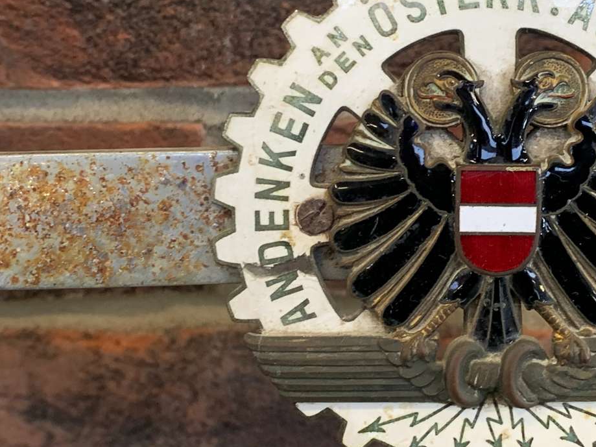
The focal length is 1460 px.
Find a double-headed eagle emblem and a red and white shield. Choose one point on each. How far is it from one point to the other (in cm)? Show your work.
Double-headed eagle emblem: pixel (496, 217), depth: about 26.2 cm
Red and white shield: pixel (498, 215), depth: about 26.2 cm
Difference across the image: about 0.0 cm
Depth difference = 26.2 - 26.2 = 0.0 cm
Distance = sqrt(difference across the image^2 + depth difference^2) = sqrt(0.0^2 + 0.0^2) = 0.0 cm
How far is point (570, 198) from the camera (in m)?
0.27
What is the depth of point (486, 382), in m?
0.27
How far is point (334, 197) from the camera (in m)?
0.26
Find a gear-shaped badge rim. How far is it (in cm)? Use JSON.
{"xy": [587, 30], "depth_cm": 26.7}
